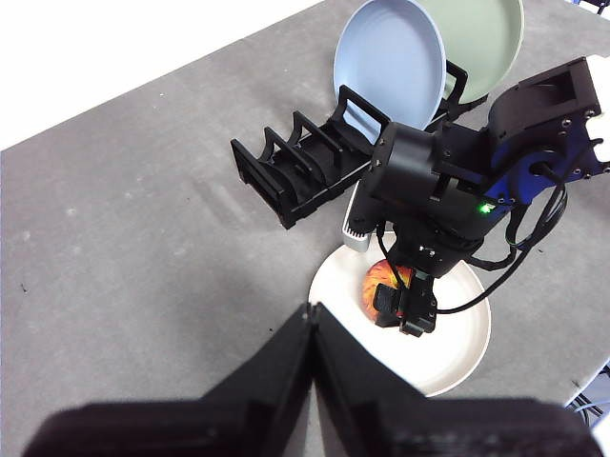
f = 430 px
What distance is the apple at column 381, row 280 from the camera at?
roughly 48.0 cm
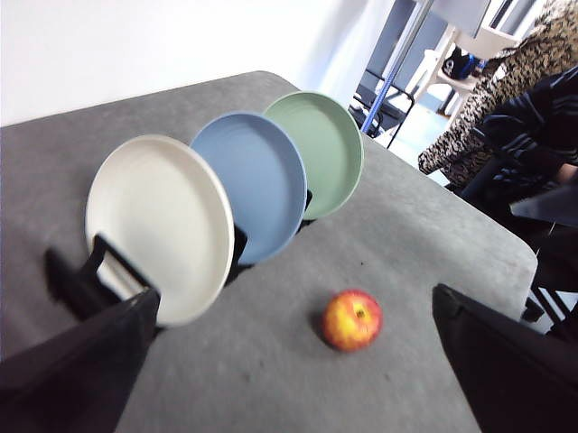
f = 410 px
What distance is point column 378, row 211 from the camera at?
roughly 79.2 cm
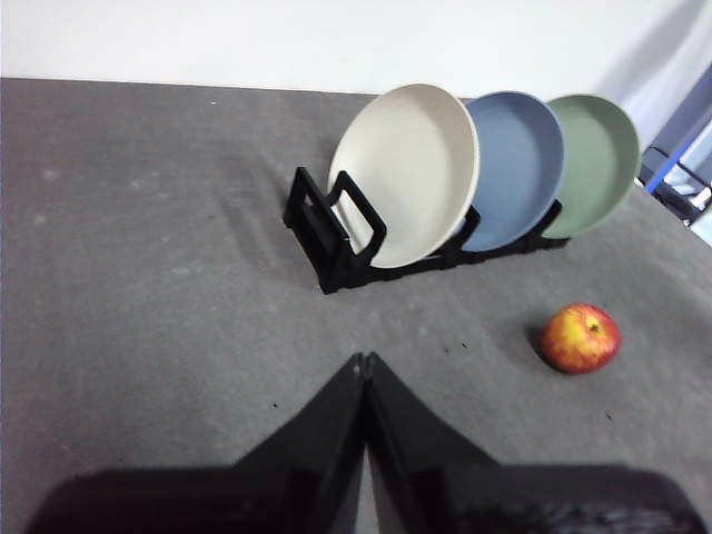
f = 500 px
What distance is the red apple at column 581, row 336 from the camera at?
roughly 51.9 cm
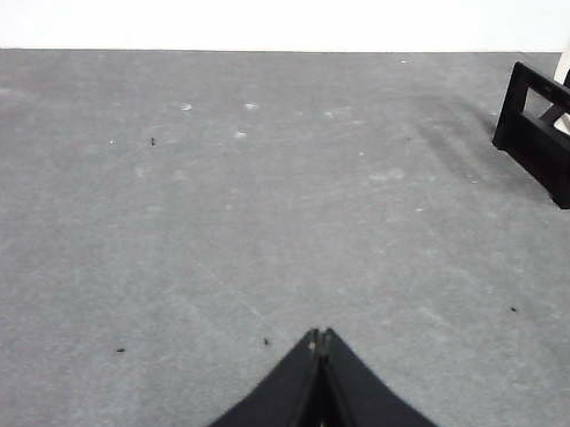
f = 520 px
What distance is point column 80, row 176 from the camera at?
roughly 42.3 cm
